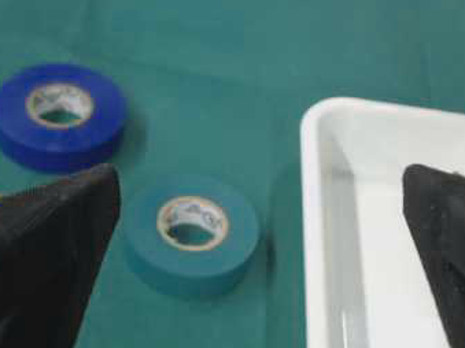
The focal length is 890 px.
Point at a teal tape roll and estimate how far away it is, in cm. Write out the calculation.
Pixel: (192, 226)
Opposite edges: (128, 236), (258, 236)
Apparent size = 258 - 128 = 130 px
Real size ~ 6.7 cm
Depth = focal length * real size / apparent size = 890 * 6.7 / 130 = 45.9 cm
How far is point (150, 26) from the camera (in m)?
0.59
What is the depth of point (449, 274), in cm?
13.6
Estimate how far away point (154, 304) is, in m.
0.44
